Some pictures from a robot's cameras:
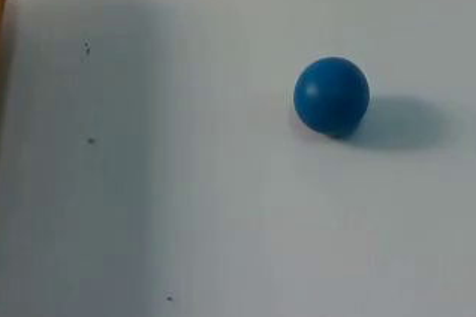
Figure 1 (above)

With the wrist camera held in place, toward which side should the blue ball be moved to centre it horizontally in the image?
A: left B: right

A

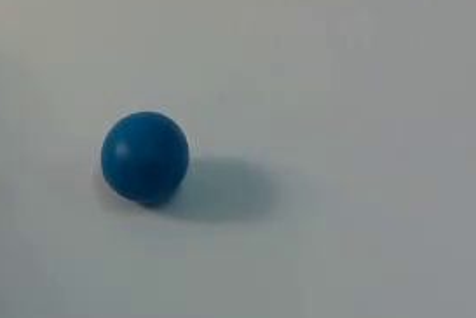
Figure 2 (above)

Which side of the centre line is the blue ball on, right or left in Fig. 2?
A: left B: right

A

